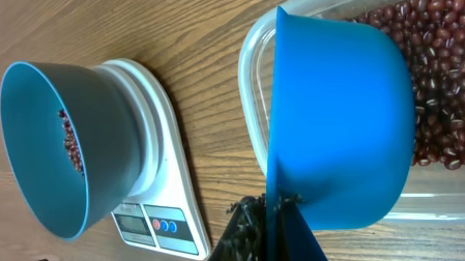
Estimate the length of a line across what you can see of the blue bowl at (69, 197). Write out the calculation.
Actual size ≈ 14.0 cm
Edges: (48, 63), (95, 222)
Size in the image = sqrt((95 - 48)^2 + (222 - 63)^2) = 166 px
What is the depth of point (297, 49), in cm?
10.7
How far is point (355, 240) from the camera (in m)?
0.256
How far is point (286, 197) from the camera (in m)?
0.099
